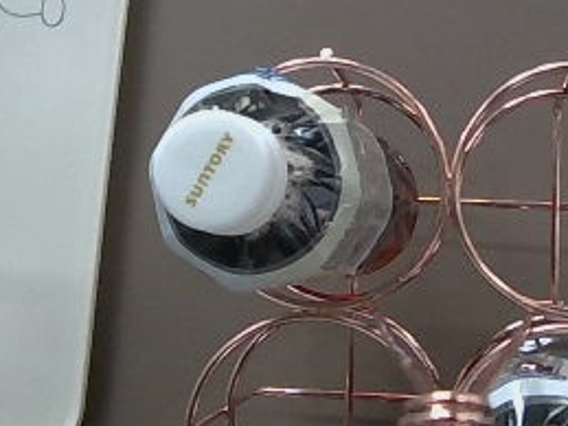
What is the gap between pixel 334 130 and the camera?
0.958ft

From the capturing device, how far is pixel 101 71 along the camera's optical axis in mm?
517

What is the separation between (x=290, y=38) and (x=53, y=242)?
0.504ft

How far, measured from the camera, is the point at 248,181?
0.908ft

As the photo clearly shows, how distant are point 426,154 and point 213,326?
0.131m

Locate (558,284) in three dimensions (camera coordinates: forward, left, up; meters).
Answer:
(0.476, -0.129, -0.034)

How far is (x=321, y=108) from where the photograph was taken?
0.960ft

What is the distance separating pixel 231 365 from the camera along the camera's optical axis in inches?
19.37

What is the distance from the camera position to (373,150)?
1.043 ft

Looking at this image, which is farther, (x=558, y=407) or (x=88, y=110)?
(x=88, y=110)

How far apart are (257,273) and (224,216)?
0.026m

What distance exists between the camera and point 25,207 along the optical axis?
513mm

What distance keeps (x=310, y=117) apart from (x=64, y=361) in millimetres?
258

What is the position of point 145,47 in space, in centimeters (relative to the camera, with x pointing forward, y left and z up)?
(51.8, 6.9, 8.4)

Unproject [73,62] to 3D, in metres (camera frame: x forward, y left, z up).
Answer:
(0.520, 0.106, 0.076)

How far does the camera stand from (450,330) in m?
0.481

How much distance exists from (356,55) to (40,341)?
206 mm

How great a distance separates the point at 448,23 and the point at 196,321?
0.191 meters

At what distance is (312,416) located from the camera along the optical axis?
0.485 m
